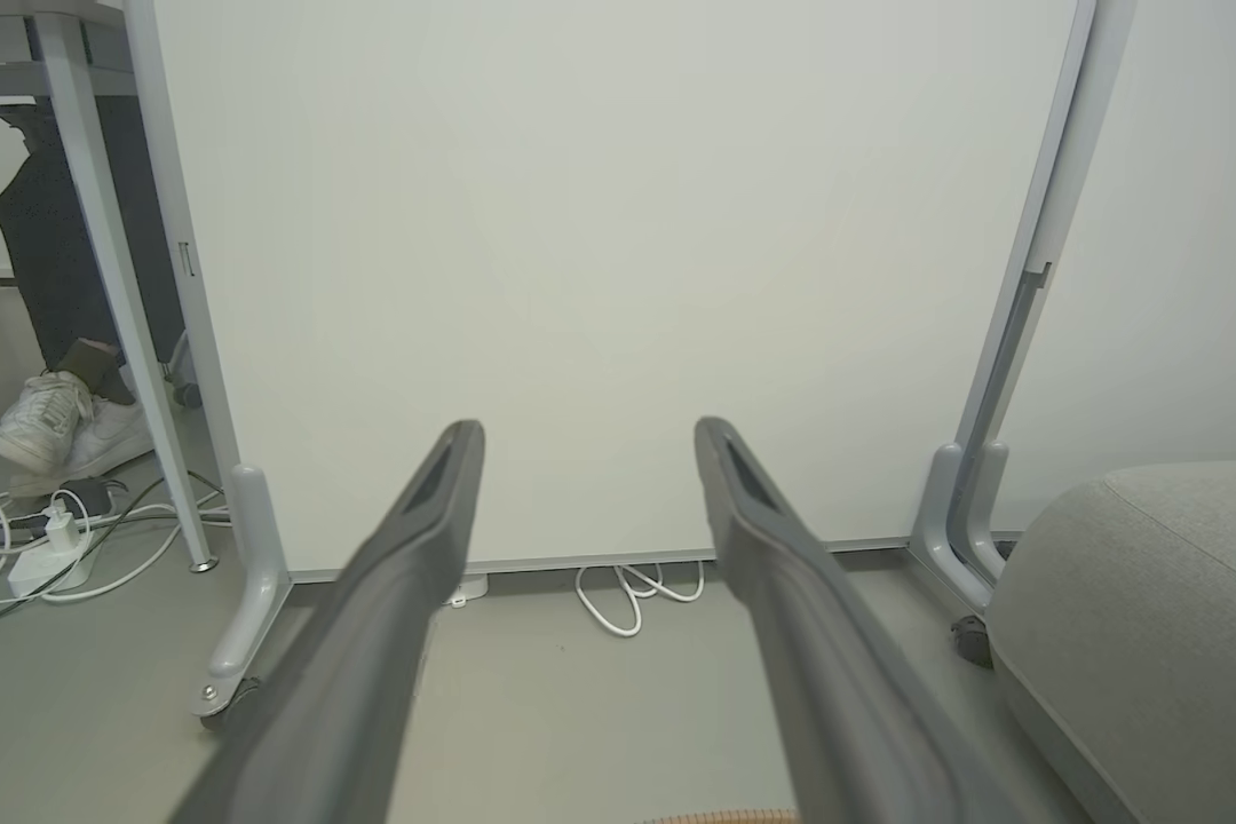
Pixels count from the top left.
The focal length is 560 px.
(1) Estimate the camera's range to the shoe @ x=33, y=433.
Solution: 92.6 centimeters
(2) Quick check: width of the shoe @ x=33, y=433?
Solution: 12.1 centimeters
